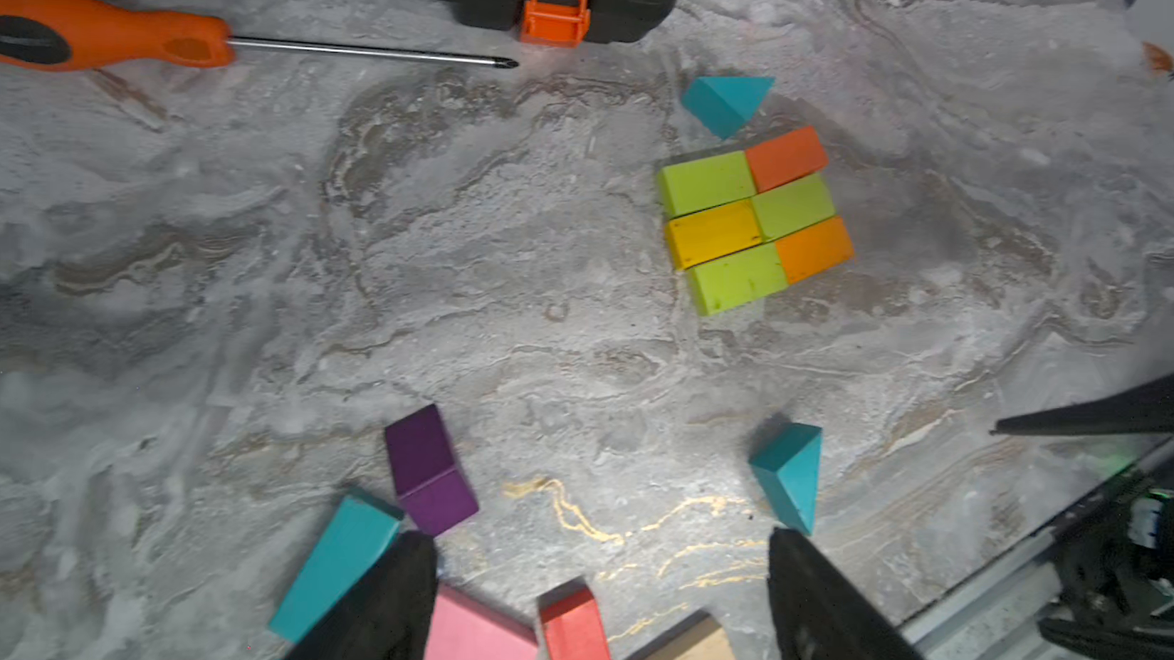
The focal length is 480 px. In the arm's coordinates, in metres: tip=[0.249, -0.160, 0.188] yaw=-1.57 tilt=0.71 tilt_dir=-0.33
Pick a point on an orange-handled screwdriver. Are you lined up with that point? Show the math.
Orange-handled screwdriver: pixel (80, 35)
Spot straight below the gripper: (519, 450)
Error right in the image ≈ -0.209 m
Error up in the image ≈ 0.180 m
Image right, in the arm's axes = (cos(yaw), sin(yaw)) = (cos(-1.57), sin(-1.57)) = (0.001, -1.000)
Image up, in the arm's axes = (-sin(yaw), cos(yaw)) = (1.000, 0.001)
Move = error right * image right + error up * image up = -0.209 * (0.001, -1.000) + 0.180 * (1.000, 0.001) = (0.180, 0.209) m
Goal = tip + move = (0.249, -0.160) + (0.180, 0.209) = (0.429, 0.049) m
Distance to move = sqrt(0.180^2 + 0.209^2) = 0.276 m
Lined up (within 0.02 m)? 0.276 >= 0.02, so no
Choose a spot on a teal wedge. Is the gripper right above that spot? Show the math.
Teal wedge: pixel (726, 102)
Spot straight below the gripper: (519, 450)
Error right in the image ≈ 0.118 m
Error up in the image ≈ 0.195 m
Image right, in the arm's axes = (cos(yaw), sin(yaw)) = (cos(-1.57), sin(-1.57)) = (0.001, -1.000)
Image up, in the arm's axes = (-sin(yaw), cos(yaw)) = (1.000, 0.001)
Move = error right * image right + error up * image up = 0.118 * (0.001, -1.000) + 0.195 * (1.000, 0.001) = (0.195, -0.118) m
Goal = tip + move = (0.249, -0.160) + (0.195, -0.118) = (0.444, -0.278) m
Distance to move = sqrt(0.195^2 + (-0.118)^2) = 0.228 m
Lined up (within 0.02 m)? 0.228 >= 0.02, so no
